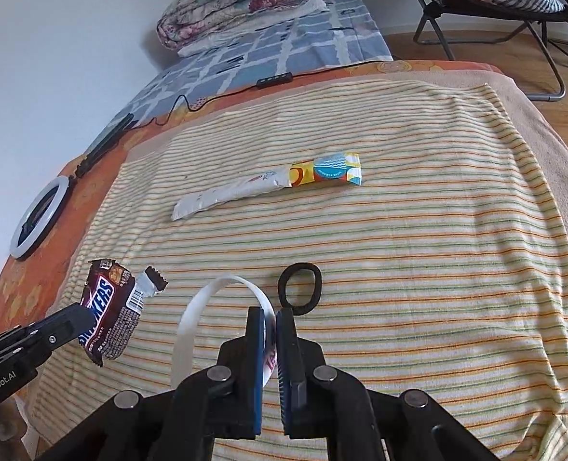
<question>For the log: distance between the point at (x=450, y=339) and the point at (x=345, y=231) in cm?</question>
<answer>11.9 cm.</answer>
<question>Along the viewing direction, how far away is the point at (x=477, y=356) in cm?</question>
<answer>14.7 cm.</answer>
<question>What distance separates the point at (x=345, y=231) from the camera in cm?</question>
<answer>24.0 cm.</answer>
